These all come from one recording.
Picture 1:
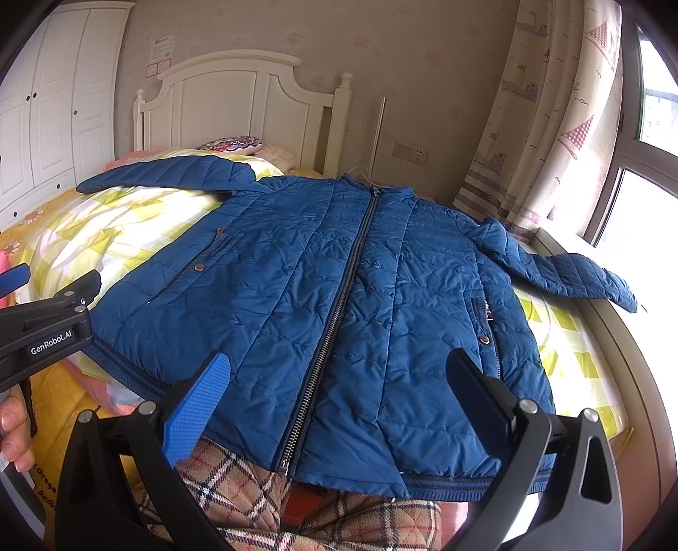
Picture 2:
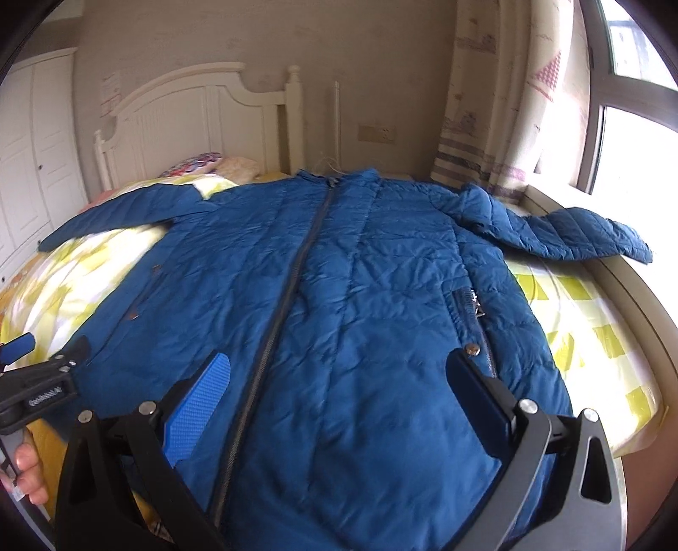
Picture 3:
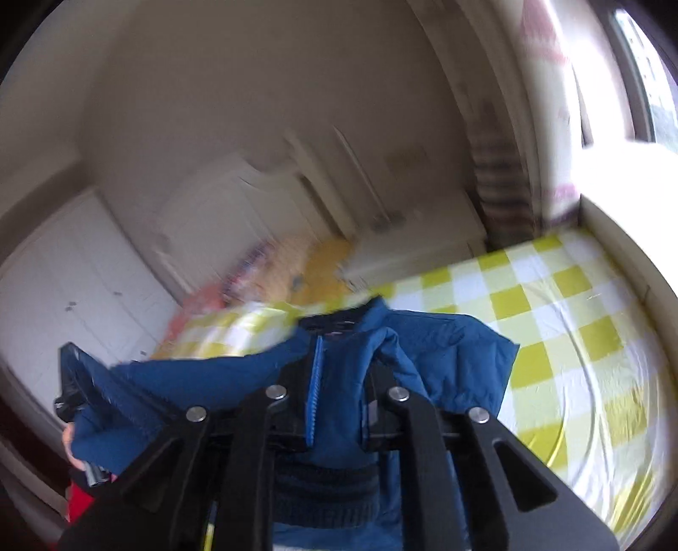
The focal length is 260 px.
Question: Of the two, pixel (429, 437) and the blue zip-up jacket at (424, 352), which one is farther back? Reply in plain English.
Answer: Looks like the blue zip-up jacket at (424, 352).

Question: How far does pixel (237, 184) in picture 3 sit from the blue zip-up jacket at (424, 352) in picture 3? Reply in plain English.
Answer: ~49.4 inches

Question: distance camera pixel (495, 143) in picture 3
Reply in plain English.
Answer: That's 22.3 inches.

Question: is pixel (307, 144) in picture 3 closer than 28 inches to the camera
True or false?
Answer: False

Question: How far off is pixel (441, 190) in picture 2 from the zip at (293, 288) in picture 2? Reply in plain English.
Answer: Roughly 16.4 inches.

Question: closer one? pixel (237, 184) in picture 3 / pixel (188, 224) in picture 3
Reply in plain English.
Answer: Pixel (237, 184) in picture 3 is in front.

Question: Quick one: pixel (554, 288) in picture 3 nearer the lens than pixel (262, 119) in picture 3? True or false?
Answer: True

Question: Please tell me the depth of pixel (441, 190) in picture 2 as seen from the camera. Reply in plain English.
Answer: That's 20.1 inches.

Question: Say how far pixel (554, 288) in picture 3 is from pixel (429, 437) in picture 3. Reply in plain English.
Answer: Around 14.7 inches.

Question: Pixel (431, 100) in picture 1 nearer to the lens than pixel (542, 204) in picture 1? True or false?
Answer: False

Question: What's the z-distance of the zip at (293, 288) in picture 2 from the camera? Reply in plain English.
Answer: It's 10.4 inches away.

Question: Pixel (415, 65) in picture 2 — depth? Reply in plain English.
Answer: 34.5 inches from the camera.

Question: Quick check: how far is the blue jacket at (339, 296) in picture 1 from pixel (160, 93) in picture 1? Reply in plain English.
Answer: Just about 74.2 inches.

